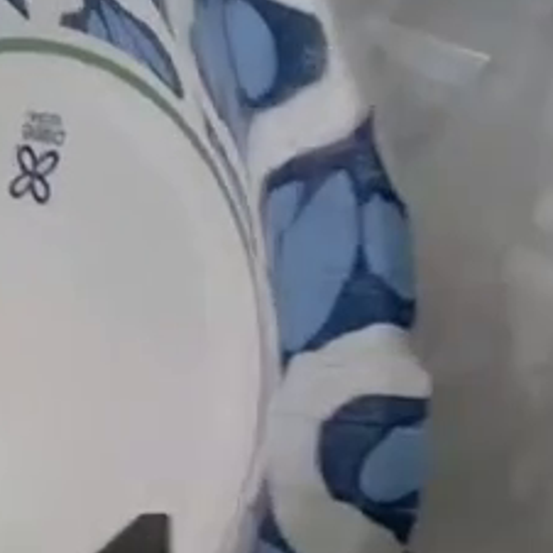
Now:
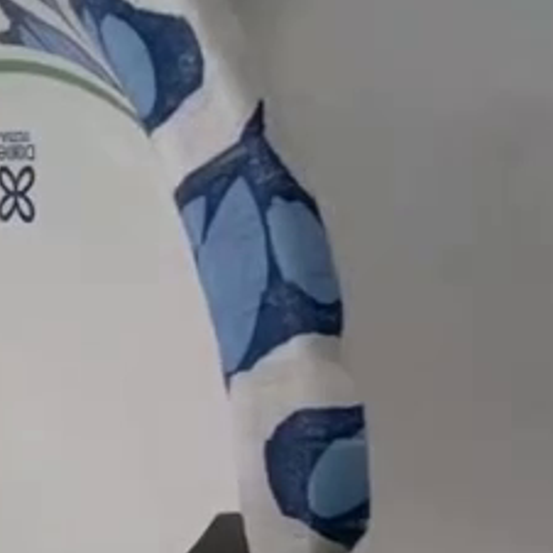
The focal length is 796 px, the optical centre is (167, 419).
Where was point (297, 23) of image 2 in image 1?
out of view
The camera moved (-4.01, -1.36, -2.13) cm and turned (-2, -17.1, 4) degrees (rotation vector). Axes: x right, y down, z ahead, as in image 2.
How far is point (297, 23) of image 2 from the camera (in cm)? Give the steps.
Same point in image 1: out of view, so can't triangulate
Estimated depth ≈ 20.7 cm
